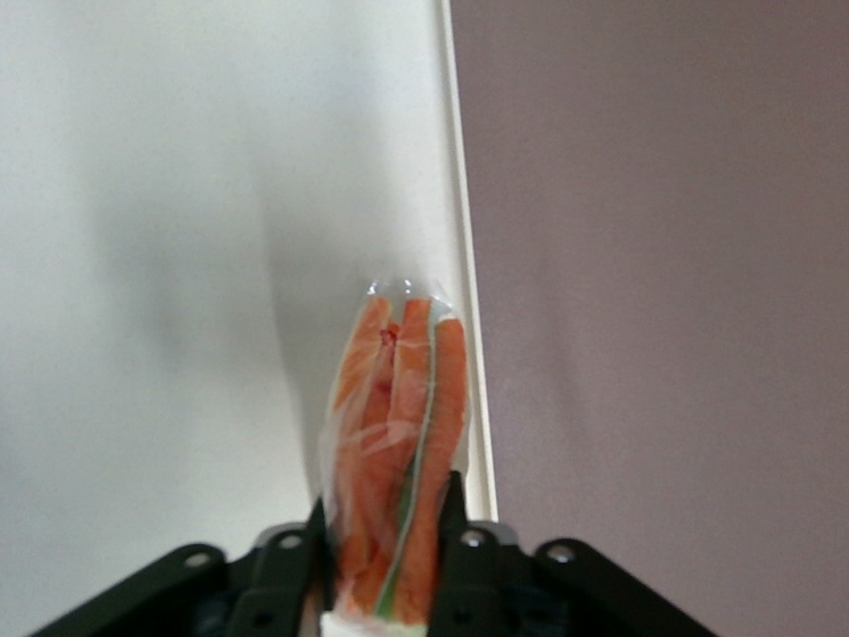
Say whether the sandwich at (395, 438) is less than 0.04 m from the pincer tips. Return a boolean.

true

